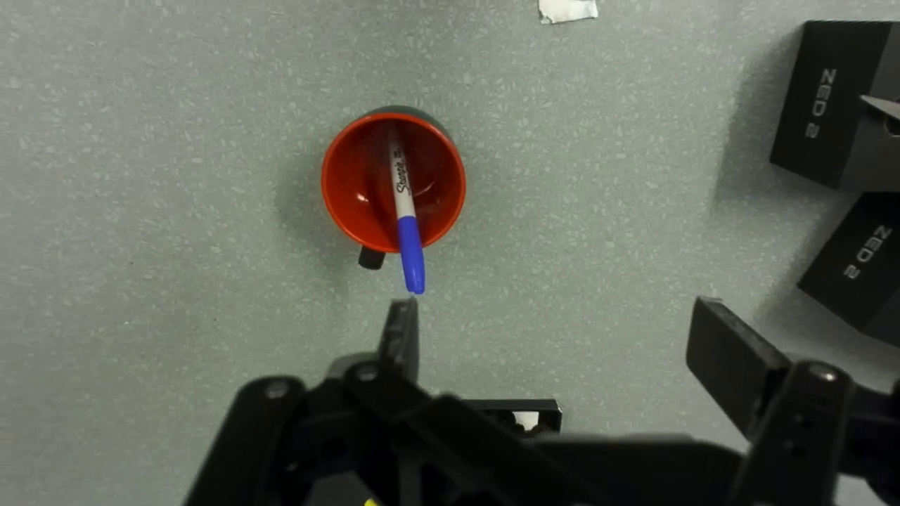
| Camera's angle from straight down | 23° |
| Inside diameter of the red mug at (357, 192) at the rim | 8.3cm |
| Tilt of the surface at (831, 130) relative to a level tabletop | 89° |
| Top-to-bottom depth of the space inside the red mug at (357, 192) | 7.9cm |
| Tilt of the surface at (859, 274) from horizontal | 90° |
